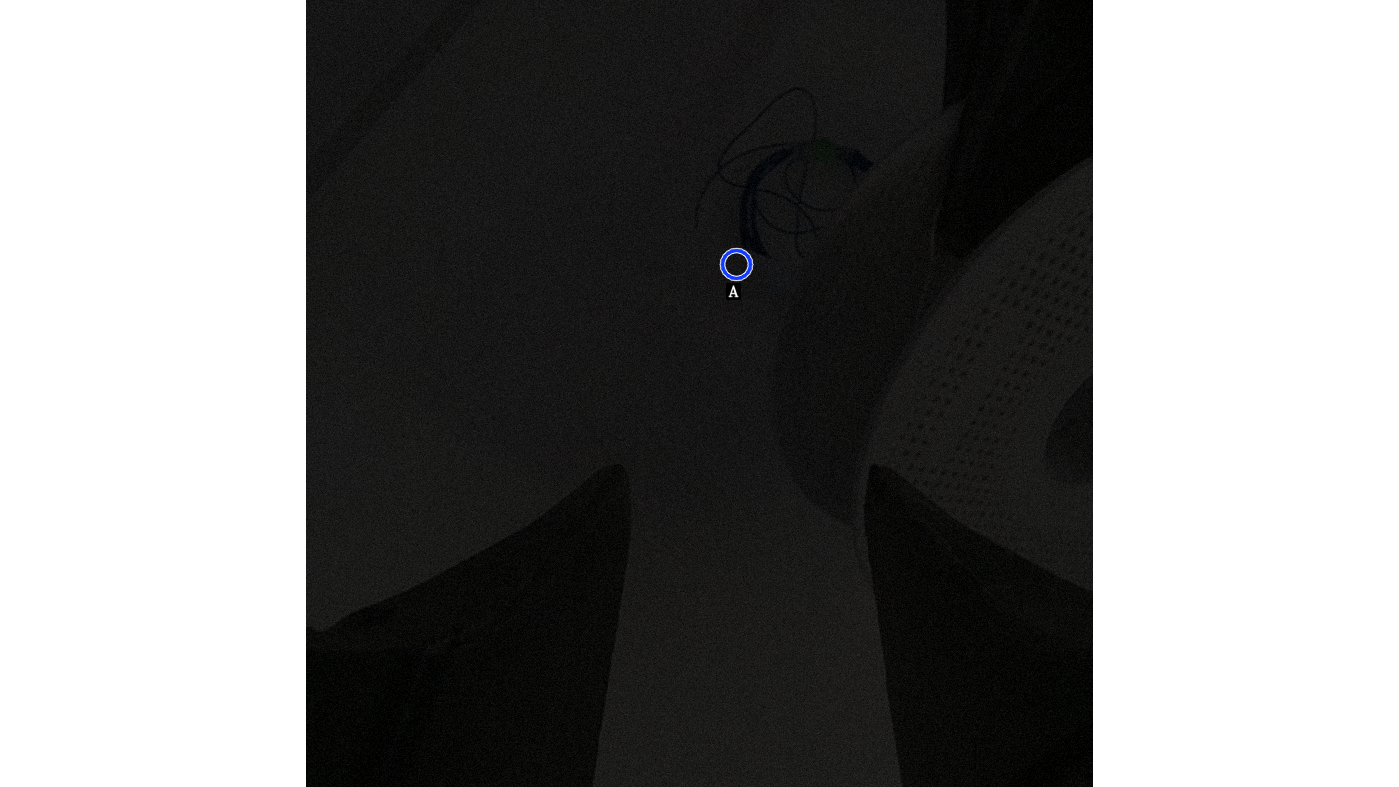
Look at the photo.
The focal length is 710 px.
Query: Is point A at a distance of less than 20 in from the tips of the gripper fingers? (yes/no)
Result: yes
